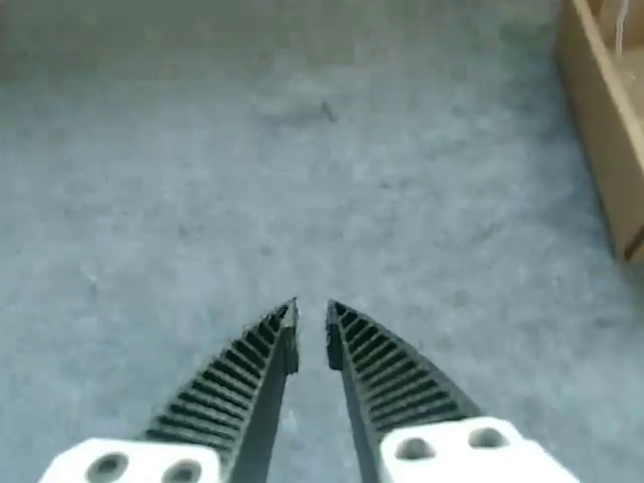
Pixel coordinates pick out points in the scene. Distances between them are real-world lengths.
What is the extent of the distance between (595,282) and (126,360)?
0.654 ft

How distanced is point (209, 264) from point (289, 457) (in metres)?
0.10

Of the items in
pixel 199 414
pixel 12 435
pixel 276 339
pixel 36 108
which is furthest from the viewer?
pixel 36 108

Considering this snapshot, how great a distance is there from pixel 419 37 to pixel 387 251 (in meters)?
0.17

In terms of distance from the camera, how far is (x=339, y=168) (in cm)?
24.2

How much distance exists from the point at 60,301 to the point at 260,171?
0.392 feet

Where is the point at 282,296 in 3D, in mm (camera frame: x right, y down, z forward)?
(-18, 24, 204)

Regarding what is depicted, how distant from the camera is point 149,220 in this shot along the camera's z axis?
245 millimetres

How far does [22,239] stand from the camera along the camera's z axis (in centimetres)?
25.4

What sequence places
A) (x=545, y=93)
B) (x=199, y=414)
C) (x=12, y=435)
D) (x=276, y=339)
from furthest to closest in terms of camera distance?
(x=545, y=93), (x=12, y=435), (x=276, y=339), (x=199, y=414)

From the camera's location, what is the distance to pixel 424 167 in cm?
23.2

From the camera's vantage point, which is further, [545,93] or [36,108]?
[36,108]

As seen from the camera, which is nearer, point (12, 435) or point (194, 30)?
point (12, 435)

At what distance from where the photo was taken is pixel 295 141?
0.26 m

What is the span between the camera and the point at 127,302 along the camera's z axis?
21.8 cm

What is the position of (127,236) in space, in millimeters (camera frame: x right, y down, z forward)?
(-103, -3, 241)

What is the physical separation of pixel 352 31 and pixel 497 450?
299 mm

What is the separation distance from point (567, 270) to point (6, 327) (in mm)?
259

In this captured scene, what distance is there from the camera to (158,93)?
31.1 cm

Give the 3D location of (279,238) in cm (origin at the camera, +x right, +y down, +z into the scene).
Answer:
(-2.1, -0.2, 22.3)

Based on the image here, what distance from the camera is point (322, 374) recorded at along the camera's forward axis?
18.1 cm

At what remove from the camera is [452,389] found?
0.09 m

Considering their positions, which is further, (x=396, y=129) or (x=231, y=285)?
(x=396, y=129)
